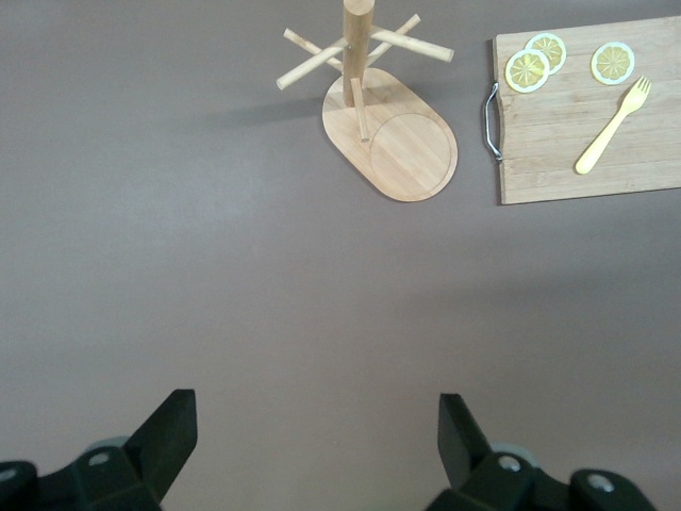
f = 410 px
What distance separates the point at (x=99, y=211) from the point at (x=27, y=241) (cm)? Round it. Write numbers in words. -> Twelve centimetres
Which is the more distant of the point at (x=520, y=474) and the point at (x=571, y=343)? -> The point at (x=571, y=343)
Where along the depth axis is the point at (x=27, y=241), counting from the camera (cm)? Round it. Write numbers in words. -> Sixty-two centimetres
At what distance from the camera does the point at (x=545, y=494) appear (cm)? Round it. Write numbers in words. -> Ten centimetres
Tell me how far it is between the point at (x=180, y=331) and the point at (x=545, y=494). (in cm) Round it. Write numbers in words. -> Sixty-two centimetres
